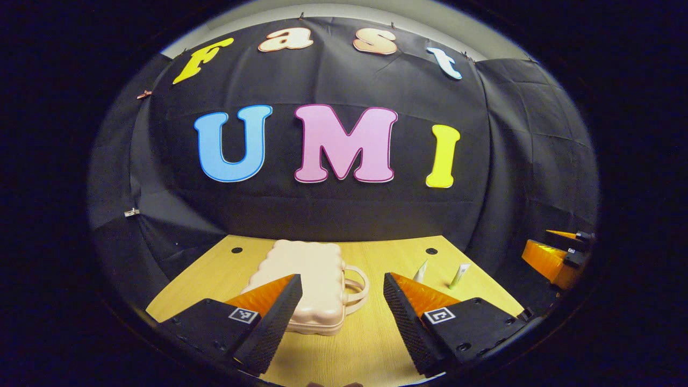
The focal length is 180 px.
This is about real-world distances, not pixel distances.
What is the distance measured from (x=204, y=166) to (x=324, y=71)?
1.979ft

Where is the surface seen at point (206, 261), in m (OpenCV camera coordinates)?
(-0.540, 0.289, 0.473)

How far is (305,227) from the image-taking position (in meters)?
0.671

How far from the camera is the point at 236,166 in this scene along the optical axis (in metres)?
0.519

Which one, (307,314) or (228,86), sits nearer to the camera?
(307,314)

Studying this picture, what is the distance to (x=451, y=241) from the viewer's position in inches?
30.63

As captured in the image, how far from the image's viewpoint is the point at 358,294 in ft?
1.109

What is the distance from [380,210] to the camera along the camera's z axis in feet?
2.179

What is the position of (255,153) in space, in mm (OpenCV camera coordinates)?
(-297, -166, 514)

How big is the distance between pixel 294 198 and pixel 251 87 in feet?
1.659

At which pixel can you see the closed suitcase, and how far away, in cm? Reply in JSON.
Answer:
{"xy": [306, 285], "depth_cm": 31.3}

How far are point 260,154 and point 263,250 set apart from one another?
43.4cm

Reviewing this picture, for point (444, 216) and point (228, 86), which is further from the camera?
point (444, 216)

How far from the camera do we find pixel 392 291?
11.0 cm

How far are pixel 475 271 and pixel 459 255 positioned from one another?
0.131 m

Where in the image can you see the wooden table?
(376, 344)

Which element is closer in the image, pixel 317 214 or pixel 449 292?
pixel 449 292

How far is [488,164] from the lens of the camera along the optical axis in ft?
2.088

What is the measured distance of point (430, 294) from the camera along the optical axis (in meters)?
0.091
